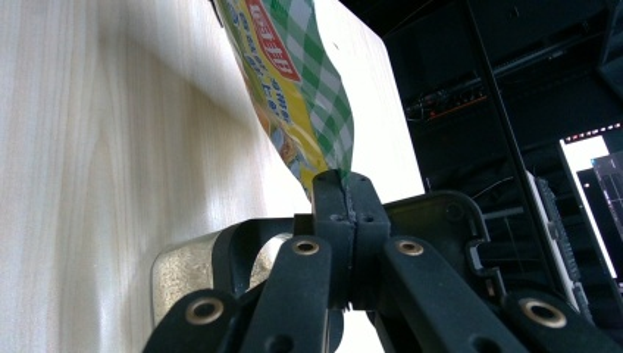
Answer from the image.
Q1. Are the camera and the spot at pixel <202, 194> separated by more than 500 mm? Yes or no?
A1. No.

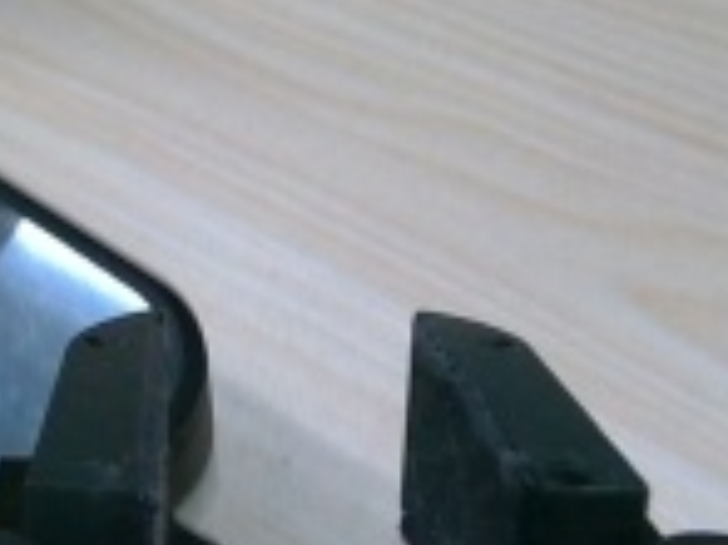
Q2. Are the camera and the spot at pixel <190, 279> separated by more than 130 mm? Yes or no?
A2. Yes.

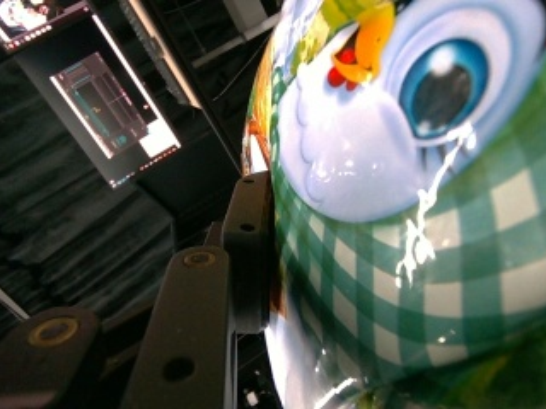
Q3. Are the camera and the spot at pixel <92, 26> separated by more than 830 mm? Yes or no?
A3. Yes.

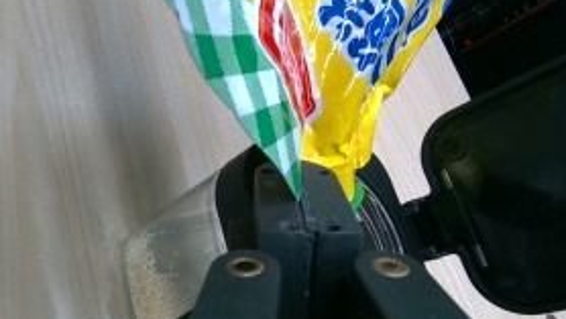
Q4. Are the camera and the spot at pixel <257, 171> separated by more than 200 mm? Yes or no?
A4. No.

